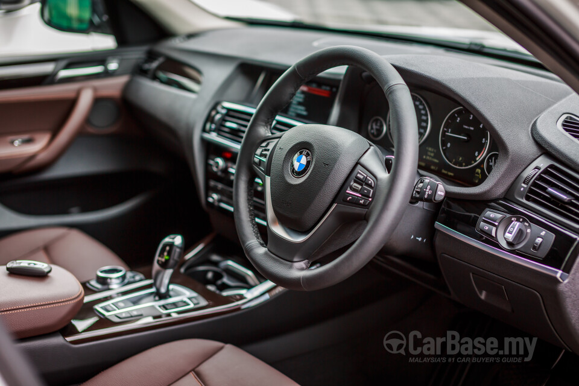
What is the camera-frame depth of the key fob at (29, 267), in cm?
130.4
